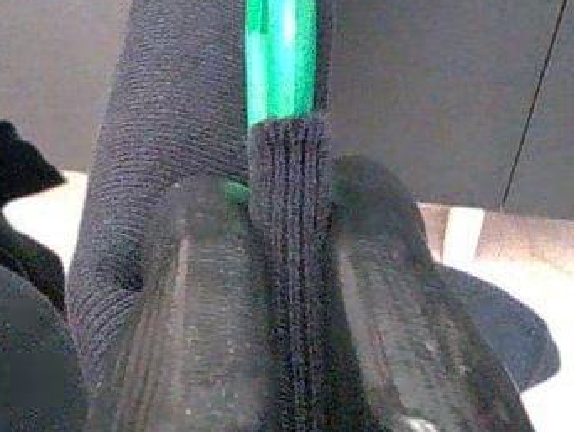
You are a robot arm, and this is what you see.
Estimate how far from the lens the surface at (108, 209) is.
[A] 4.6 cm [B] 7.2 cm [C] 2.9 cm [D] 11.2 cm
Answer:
D
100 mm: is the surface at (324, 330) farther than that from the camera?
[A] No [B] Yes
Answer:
A
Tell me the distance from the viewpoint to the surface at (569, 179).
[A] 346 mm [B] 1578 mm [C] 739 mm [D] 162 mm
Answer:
C
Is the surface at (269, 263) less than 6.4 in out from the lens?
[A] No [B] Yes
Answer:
B
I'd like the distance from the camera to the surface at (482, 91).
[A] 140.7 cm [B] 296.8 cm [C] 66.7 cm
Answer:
C
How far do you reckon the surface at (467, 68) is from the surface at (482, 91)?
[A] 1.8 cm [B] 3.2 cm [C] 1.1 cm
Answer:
B
